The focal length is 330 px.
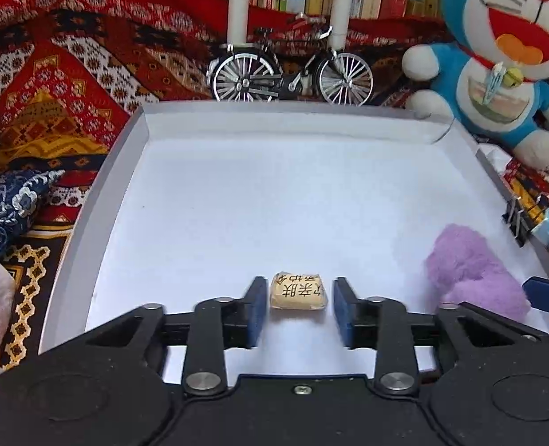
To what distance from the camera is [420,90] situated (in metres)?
0.318

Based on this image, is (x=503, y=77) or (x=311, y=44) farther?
(x=311, y=44)

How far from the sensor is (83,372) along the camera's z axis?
59 millimetres

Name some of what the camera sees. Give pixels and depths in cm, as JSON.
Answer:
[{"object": "binder clip", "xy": [519, 216], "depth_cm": 19.5}, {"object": "model bicycle", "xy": [291, 79], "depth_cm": 31.1}, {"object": "white shallow tray", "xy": [234, 200], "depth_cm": 23.5}]

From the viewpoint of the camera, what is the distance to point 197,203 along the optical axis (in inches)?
9.09

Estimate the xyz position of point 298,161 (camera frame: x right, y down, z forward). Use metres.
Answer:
(0.020, -0.050, 0.267)

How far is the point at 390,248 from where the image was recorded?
0.211 meters

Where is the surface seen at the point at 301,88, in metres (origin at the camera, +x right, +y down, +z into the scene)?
(0.025, -0.136, 0.316)

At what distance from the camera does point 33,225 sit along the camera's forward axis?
20.6cm

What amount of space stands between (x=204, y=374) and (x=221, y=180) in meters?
0.194

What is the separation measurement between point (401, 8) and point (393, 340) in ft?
1.242

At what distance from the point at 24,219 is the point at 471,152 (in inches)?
14.56

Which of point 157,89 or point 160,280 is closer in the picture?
point 160,280

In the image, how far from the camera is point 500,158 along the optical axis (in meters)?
0.258

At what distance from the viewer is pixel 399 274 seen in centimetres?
19.7

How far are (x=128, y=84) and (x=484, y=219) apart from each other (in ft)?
1.202

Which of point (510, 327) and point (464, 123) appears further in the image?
point (464, 123)

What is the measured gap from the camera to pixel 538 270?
17.7cm
